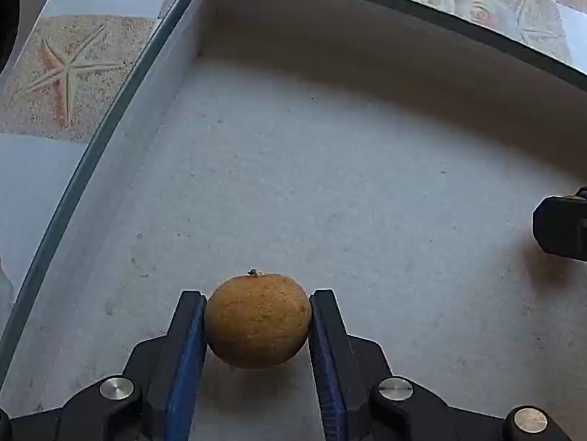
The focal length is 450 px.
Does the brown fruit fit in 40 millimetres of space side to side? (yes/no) Yes.
